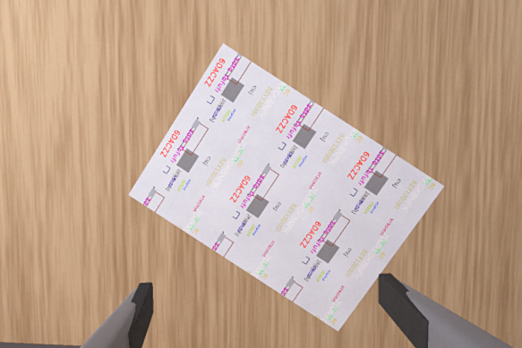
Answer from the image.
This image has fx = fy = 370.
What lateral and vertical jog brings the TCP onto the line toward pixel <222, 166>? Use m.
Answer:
0.015 meters left, 0.004 meters up
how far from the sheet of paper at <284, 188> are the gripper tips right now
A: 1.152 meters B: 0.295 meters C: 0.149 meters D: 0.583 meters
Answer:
B: 0.295 meters
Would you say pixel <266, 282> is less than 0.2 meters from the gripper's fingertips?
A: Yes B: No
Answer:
B: No
